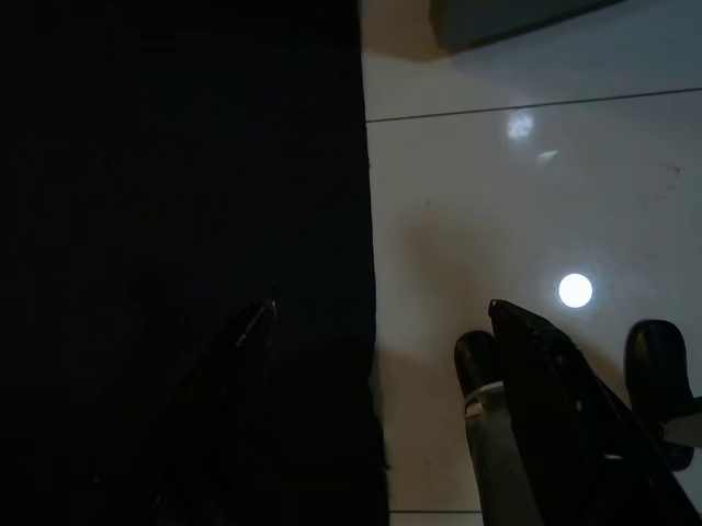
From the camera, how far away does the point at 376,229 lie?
620 mm

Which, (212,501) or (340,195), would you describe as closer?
(212,501)

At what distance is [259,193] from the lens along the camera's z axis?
0.618m

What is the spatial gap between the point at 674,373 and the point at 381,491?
40.2 cm

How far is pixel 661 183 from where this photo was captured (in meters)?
0.596

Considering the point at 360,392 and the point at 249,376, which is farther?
the point at 360,392

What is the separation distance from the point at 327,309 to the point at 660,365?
17.02 inches

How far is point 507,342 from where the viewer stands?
0.101m

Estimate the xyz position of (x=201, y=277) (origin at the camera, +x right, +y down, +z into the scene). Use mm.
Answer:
(-211, 17, 602)

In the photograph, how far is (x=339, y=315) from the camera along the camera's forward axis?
607 millimetres

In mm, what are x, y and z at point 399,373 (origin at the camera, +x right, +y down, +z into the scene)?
(60, 145, 594)

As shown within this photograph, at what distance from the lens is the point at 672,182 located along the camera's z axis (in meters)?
0.595

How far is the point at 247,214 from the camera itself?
615mm

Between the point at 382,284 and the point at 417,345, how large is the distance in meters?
0.096

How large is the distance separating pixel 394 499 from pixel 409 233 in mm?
353

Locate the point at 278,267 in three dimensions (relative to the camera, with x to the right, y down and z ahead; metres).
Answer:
(-0.106, 0.003, 0.607)

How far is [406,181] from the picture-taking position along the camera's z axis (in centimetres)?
62.0

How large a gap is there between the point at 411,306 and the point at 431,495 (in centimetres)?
24.8

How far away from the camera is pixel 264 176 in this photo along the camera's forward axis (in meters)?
0.621

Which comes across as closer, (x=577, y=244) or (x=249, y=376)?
(x=249, y=376)

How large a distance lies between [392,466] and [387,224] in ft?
1.072
